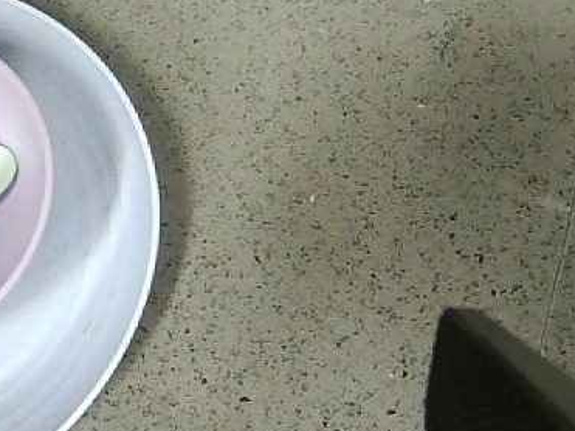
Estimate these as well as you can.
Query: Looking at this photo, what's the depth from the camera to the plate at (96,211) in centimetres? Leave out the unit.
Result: 32.5
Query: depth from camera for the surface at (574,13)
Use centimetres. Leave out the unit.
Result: 39.7
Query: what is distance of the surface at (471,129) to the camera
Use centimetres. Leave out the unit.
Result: 37.0
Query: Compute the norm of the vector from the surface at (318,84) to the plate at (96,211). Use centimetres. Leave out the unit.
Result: 12.3
